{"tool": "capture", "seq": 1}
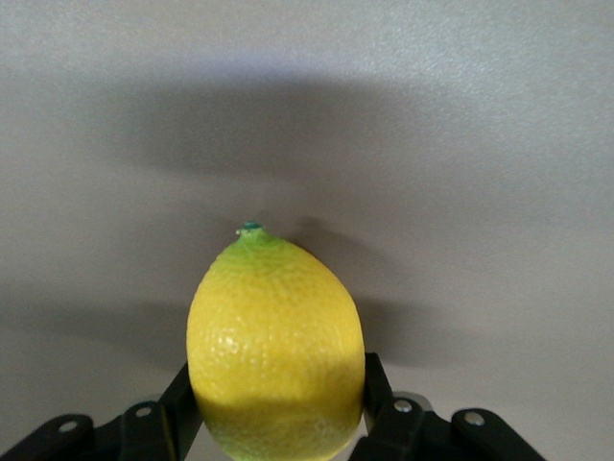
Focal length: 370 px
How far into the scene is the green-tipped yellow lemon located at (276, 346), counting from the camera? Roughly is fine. 11 cm.
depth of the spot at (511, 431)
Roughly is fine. 10 cm.
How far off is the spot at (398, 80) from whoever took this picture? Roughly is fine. 13 cm.
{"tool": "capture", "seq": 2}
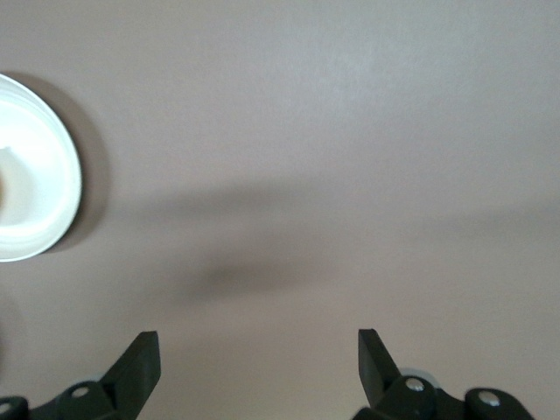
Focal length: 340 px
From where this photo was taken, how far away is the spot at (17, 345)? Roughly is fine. 41 cm.
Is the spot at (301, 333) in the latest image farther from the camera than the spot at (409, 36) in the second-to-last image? Yes.
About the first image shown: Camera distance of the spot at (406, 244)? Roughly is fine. 15 cm.
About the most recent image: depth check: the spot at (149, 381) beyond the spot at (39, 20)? No.
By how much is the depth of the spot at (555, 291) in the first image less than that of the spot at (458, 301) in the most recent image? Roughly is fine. 24 cm.
